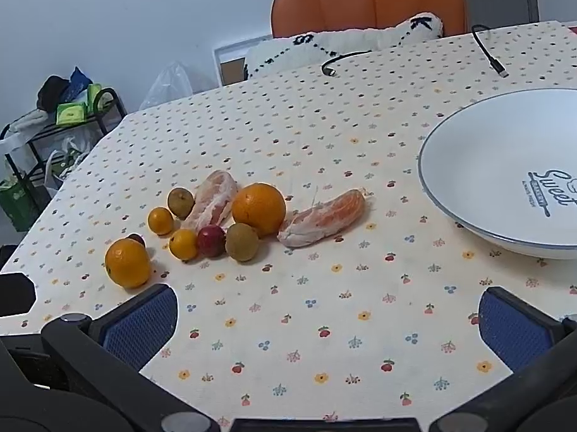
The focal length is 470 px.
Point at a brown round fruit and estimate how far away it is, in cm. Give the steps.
Location: (240, 239)
Opposite edges: (241, 261), (243, 224)
Size in the image = sqrt((243 - 241)**2 + (261 - 224)**2) = 37 px
Real size ~ 2.8 cm
Depth = focal length * real size / size in the image = 470 * 2.8 / 37 = 35.6 cm
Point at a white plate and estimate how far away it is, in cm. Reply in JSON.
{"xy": [549, 174], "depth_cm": 34.1}
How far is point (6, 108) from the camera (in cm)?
202.1
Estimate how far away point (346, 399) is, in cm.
23.3
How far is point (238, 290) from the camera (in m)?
0.33
